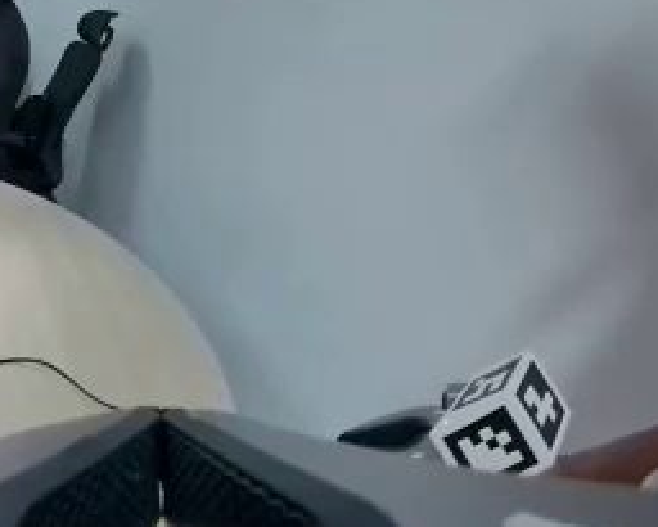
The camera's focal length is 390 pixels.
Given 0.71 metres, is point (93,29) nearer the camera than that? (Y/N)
N
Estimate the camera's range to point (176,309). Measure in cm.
About 64.3 centimetres
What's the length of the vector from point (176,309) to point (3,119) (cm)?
About 109.6 centimetres
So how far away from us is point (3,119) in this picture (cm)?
About 98.3 centimetres
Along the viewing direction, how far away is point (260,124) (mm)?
About 990 millimetres
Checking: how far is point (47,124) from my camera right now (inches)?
About 46.0 inches
